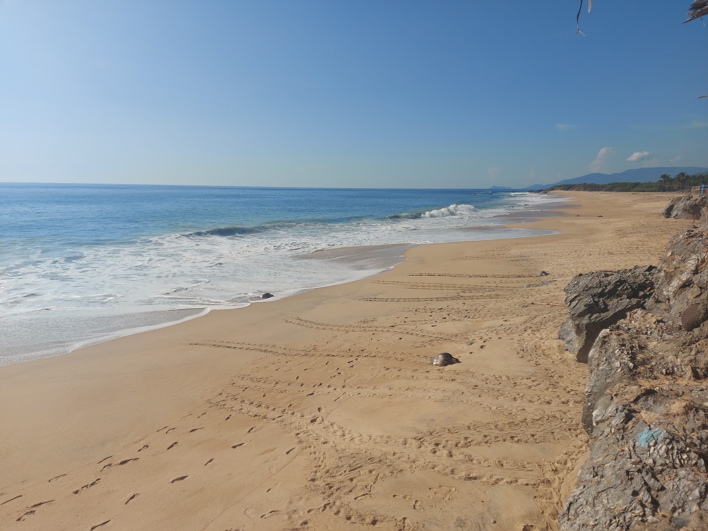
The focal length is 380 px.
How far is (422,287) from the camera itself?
10875 millimetres

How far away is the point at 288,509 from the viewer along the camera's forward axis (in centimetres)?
340

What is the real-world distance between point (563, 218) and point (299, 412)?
3215 centimetres

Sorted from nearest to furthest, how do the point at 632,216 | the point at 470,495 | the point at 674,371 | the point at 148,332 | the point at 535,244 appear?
the point at 674,371 < the point at 470,495 < the point at 148,332 < the point at 535,244 < the point at 632,216

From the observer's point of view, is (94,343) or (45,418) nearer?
(45,418)

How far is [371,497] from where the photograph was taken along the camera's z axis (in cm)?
347

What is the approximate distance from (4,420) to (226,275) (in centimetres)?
847

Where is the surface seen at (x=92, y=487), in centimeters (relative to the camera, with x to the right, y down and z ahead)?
(-271, 230, 392)

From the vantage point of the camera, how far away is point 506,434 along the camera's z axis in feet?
13.7

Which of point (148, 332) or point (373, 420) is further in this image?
point (148, 332)

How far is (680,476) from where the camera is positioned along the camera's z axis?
2.12 m

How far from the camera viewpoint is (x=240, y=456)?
4.23 m

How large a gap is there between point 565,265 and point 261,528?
11.6 meters

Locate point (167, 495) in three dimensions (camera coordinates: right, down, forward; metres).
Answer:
(-1.84, 2.28, 3.74)

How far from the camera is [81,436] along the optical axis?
4.75m

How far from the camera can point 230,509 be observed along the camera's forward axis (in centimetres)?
348

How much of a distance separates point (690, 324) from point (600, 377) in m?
0.83

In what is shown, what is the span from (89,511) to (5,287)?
11.2m

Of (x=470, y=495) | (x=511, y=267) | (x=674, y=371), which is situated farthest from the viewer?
(x=511, y=267)

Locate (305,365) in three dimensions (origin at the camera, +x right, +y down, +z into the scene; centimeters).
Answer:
(-83, 171, 643)

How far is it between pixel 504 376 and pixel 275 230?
24.6 metres

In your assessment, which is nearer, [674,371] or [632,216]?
[674,371]

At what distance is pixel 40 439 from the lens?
470 cm
